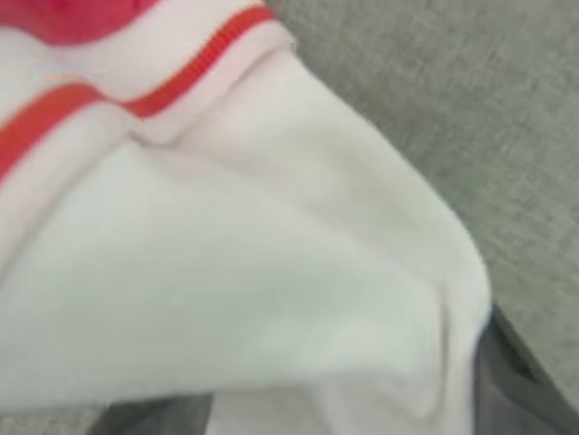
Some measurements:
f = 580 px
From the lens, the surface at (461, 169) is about 4.1 in away.
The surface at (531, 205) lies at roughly 4.2 in from the camera.
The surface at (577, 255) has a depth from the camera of 4.3 in.
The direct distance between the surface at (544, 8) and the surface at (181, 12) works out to 2.5 in.
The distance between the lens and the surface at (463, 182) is 4.1 in.
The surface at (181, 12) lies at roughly 3.8 in from the camera.
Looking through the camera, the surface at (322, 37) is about 3.9 in away.
